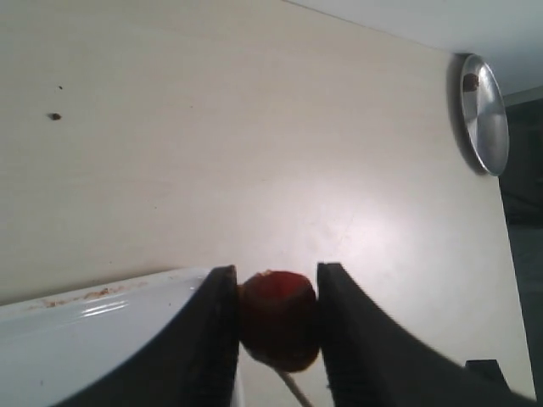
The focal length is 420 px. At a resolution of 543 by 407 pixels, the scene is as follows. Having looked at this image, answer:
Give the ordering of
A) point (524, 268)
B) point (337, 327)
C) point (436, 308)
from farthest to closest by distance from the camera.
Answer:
point (524, 268) > point (436, 308) > point (337, 327)

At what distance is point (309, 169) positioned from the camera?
389 millimetres

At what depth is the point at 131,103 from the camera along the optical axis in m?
0.27

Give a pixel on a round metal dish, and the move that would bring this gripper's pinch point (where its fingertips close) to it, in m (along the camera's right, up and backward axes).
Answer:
(485, 114), offset (0.385, 0.157, -0.636)

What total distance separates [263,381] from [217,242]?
0.357 feet

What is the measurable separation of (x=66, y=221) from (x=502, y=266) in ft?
2.33

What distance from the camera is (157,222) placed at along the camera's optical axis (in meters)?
0.27

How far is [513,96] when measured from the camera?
3.872 ft

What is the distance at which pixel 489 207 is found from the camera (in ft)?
2.33

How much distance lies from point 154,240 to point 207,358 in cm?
20.0

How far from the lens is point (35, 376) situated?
20.7cm

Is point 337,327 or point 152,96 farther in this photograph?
point 152,96

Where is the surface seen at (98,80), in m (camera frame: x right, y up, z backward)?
(-0.104, 0.064, -0.257)

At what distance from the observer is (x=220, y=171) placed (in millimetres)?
313

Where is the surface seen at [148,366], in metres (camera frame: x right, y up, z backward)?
(-0.020, -0.031, -0.071)

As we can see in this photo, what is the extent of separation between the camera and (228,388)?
0.10 metres

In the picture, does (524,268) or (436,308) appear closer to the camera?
(436,308)

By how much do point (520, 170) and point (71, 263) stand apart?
3589 mm
